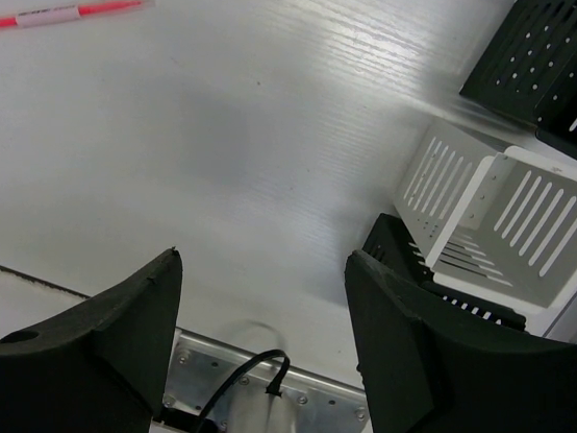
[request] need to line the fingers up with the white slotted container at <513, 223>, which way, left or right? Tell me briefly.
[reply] Right, that's it.
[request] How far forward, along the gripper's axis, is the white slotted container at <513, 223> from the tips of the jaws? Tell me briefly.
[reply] 0.094 m more.
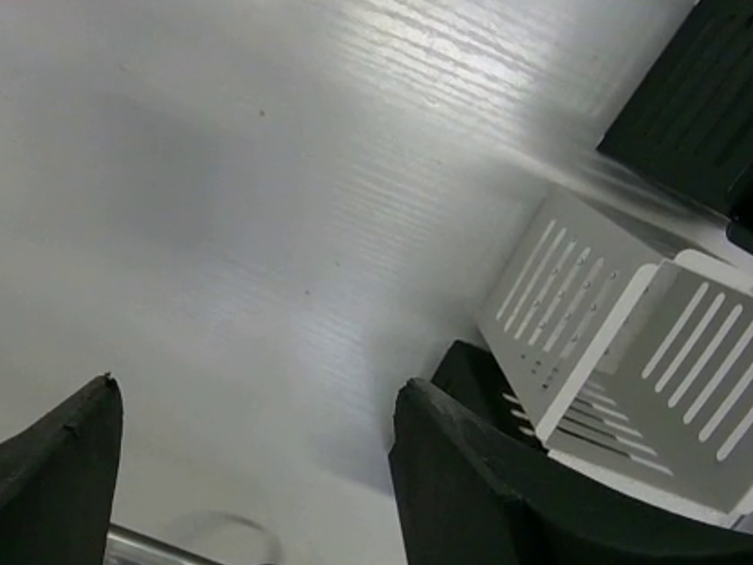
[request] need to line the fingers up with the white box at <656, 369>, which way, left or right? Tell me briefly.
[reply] Right, that's it.
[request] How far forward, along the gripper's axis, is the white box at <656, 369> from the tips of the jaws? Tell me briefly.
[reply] 0.098 m more.
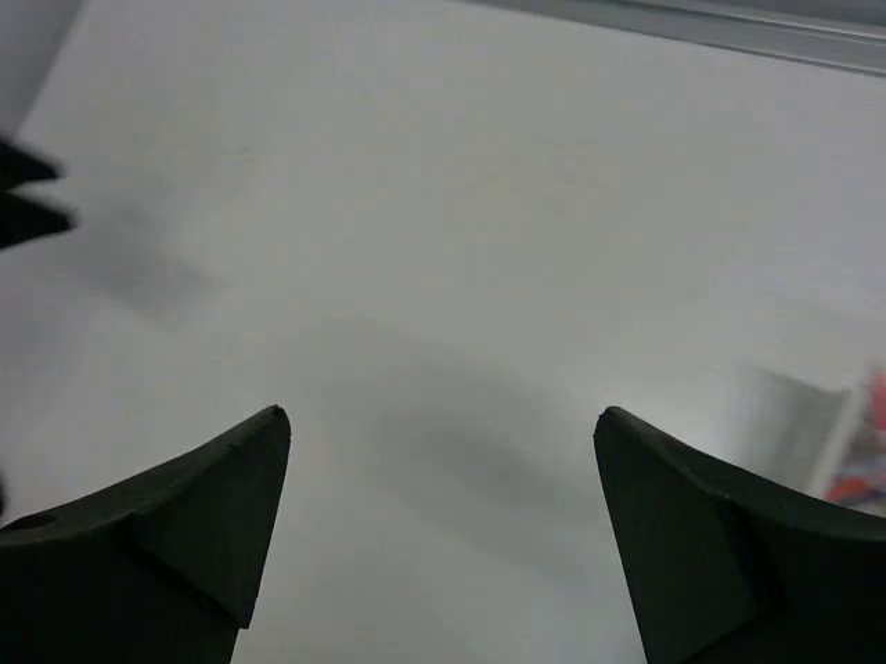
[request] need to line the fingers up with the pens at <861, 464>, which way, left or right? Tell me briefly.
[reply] Right, that's it.
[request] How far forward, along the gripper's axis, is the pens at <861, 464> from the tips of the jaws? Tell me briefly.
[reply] 0.094 m more.
